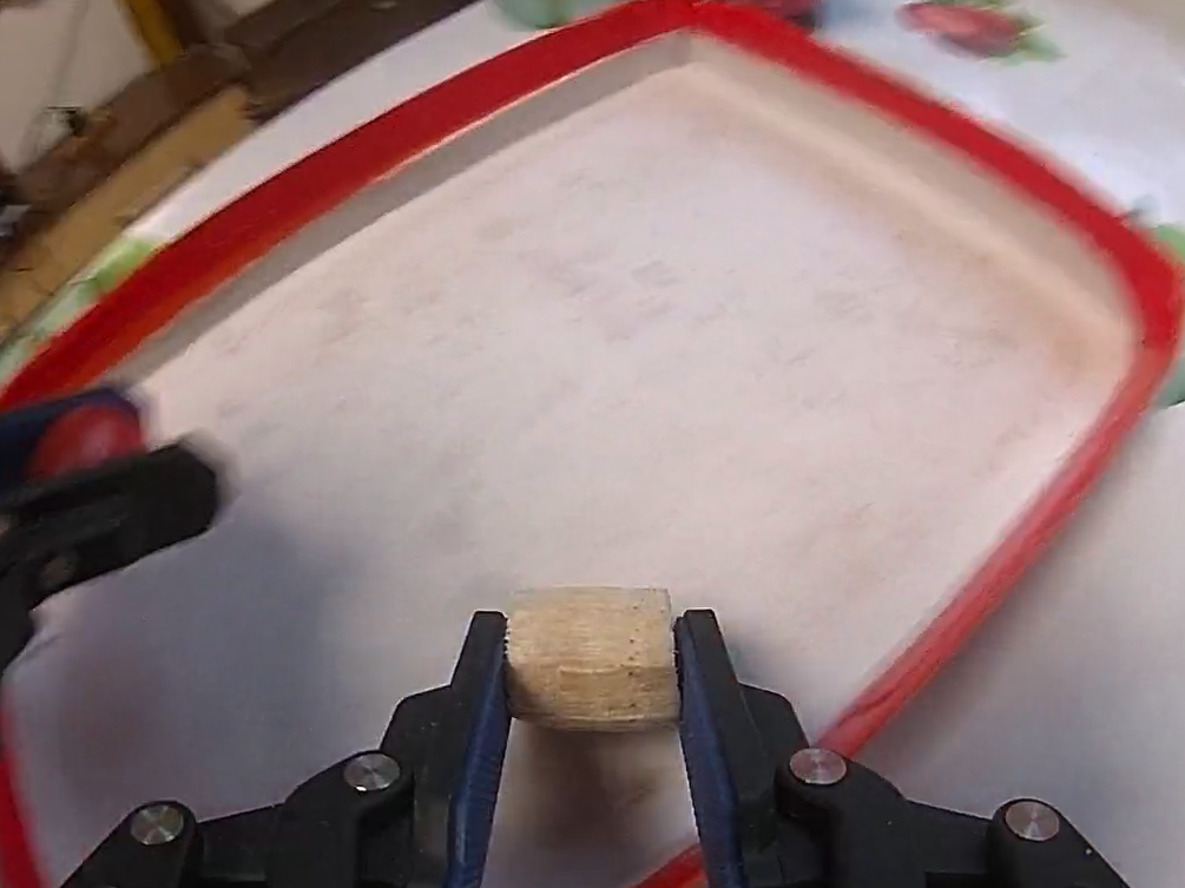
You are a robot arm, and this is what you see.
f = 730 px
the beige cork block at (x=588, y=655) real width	1.0 inches
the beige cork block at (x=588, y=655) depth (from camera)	4.1 inches
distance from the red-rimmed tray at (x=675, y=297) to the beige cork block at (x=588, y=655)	4.0 inches
